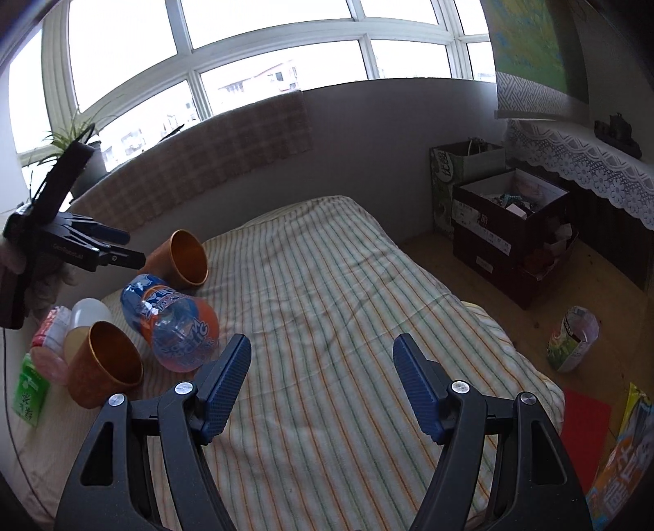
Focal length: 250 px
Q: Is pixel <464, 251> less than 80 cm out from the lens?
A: Yep
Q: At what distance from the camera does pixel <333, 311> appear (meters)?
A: 0.204 m
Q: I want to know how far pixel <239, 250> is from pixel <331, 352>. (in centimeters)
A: 20.0 cm
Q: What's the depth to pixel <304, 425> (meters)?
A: 0.133 m
